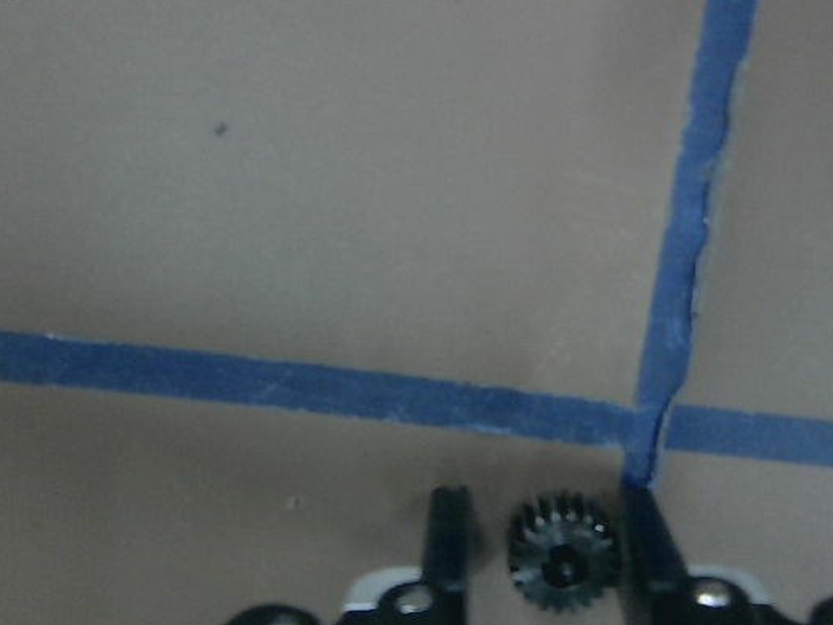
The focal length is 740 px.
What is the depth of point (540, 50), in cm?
14.3
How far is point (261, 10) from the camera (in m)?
0.140
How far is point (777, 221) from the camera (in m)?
0.150
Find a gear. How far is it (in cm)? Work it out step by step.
Position in the image: (563, 542)
Edge pixels: (563, 492), (563, 609)
Size in the image = 609 - 492 = 117 px
Physical size ≈ 2.3 cm
Distance from the camera = focal length × physical size / size in the image = 740 × 2.3 / 117 = 14.5 cm
